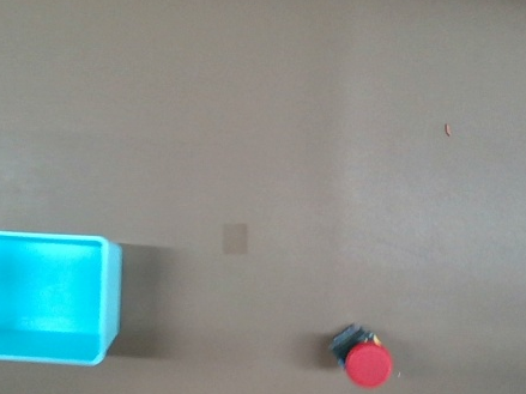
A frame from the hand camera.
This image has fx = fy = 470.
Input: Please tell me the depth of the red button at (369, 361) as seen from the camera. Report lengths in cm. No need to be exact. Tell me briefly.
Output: Seen from the camera, the red button at (369, 361) lies at a depth of 38 centimeters.
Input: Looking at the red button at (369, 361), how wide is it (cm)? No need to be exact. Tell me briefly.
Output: The red button at (369, 361) measures 4 centimeters across.
